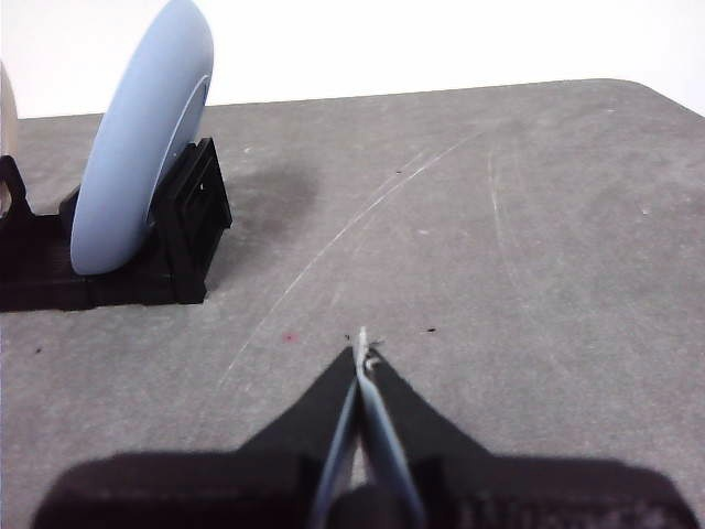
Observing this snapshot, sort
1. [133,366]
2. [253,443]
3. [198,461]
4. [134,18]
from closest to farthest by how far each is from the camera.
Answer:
[198,461] < [253,443] < [133,366] < [134,18]

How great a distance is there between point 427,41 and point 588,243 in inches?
17.27

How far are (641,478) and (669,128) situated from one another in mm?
621

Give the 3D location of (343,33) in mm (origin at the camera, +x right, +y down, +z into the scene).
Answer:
(-25, -315, 685)

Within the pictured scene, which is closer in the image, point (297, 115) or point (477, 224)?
point (477, 224)

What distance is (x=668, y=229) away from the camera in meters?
0.387

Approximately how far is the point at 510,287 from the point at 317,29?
0.505 metres

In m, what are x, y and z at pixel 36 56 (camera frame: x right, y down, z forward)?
(-0.449, -0.286, 0.687)

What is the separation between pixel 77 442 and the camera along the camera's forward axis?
0.829ft

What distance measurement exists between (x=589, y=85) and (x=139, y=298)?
0.668 metres

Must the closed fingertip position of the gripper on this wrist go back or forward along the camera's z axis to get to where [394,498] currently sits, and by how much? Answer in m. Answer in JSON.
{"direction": "back", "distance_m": 0.050}

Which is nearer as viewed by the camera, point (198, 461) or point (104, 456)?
point (198, 461)

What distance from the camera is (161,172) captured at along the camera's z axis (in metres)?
0.293

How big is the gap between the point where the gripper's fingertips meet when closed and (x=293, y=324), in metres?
0.192

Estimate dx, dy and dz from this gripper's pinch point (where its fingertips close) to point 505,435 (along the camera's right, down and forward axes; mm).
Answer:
(70, 58, 109)

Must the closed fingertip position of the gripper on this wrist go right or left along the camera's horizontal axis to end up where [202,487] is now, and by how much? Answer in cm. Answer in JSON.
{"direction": "left", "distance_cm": 1.7}

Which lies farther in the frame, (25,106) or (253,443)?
(25,106)

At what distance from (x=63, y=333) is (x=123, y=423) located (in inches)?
4.01

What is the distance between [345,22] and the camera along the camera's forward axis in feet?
2.221

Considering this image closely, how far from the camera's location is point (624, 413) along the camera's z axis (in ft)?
0.821

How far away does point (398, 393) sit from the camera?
100 millimetres

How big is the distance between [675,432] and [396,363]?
0.464ft

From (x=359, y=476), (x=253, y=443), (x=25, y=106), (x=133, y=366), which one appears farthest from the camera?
(x=25, y=106)

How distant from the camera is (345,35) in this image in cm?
68.7

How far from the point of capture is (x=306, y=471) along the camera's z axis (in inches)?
2.48

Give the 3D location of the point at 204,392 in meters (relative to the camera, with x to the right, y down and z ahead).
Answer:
(-0.087, 0.072, 0.277)

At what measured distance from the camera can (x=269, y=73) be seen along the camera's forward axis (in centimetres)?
71.2
